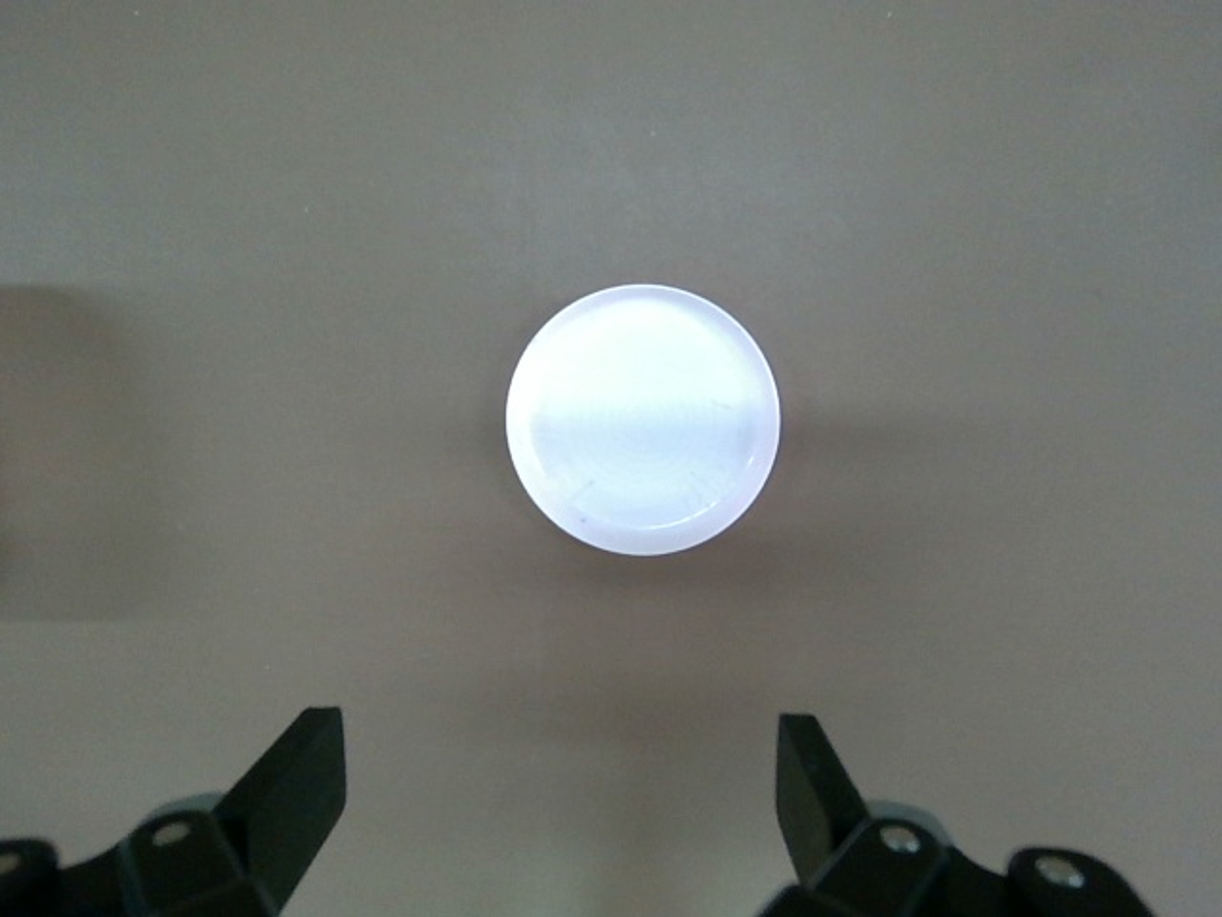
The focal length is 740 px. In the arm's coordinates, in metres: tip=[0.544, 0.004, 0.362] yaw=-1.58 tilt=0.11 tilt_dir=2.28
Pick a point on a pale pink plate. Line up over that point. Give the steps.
Pale pink plate: at (640, 423)
Spot straight below the gripper: (636, 451)
Offset right in the image ≈ 0.003 m
Offset up in the image ≈ 0.020 m
Image right, in the arm's axes = (cos(yaw), sin(yaw)) = (cos(-1.58), sin(-1.58)) = (-0.009, -1.000)
Image up, in the arm's axes = (-sin(yaw), cos(yaw)) = (1.000, -0.009)
Move = offset right × image right + offset up × image up = 0.003 × (-0.009, -1.000) + 0.020 × (1.000, -0.009) = (0.020, -0.003) m
Goal = tip + move = (0.544, 0.004) + (0.020, -0.003) = (0.564, 0.001) m
Length of the move = √(0.020² + (-0.003)²) = 0.02022 m
Lined up already (within 0.02 m)? 0.02022 ≥ 0.02, so no
